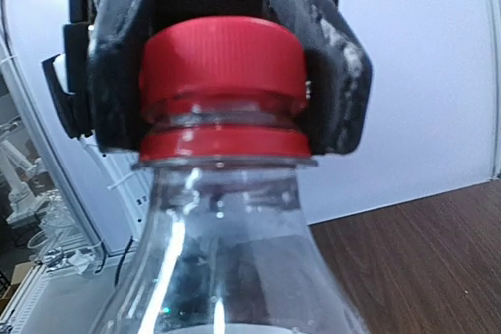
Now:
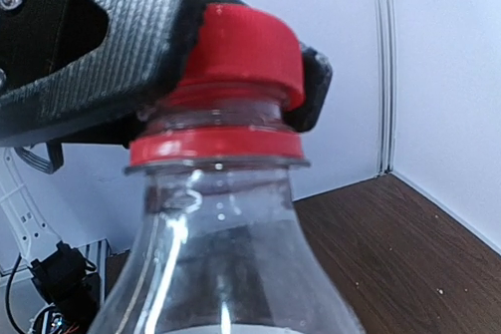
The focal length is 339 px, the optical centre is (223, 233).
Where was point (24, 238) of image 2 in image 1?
[139, 221]
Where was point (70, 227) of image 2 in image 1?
hidden
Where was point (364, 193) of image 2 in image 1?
[477, 198]
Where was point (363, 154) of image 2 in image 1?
[476, 156]
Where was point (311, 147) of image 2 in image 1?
[426, 146]
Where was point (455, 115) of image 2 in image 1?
out of view
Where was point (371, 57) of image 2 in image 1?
[484, 54]
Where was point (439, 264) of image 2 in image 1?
out of view
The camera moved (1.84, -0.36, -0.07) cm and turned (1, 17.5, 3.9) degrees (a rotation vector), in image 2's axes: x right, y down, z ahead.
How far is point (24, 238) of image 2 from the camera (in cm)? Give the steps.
Match in image 1: (139, 221)
Lens distortion: too large to triangulate
Depth by eye ≈ 42.1 cm
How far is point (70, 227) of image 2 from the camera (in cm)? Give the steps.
Match in image 1: hidden, so can't triangulate
Depth by eye ≈ 68.8 cm
